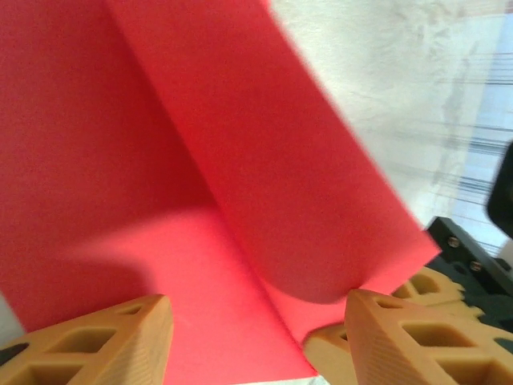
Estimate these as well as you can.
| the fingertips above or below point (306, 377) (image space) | above |
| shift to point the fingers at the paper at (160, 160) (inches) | left: 1.0 and up: 1.6 |
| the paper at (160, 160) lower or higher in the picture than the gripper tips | higher |
